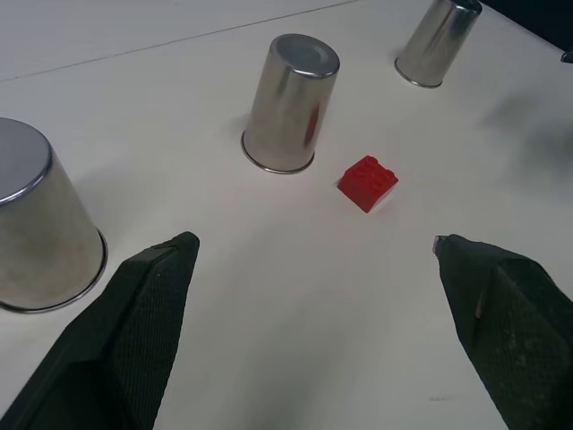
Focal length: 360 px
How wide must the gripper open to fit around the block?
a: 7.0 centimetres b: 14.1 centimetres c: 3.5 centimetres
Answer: c
